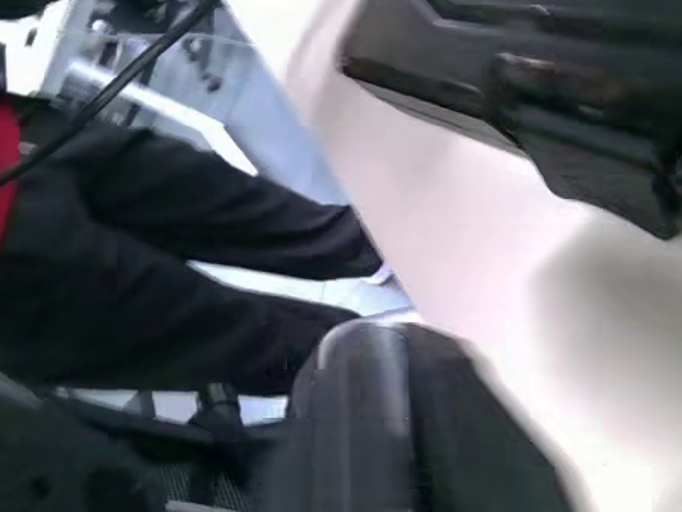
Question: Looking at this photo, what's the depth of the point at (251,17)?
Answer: Depth: 0.308 metres.

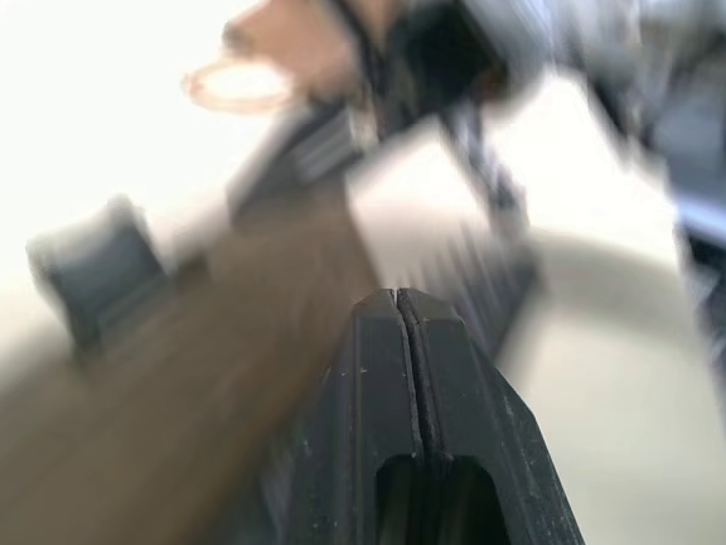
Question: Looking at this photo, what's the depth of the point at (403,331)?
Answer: Depth: 0.075 metres.

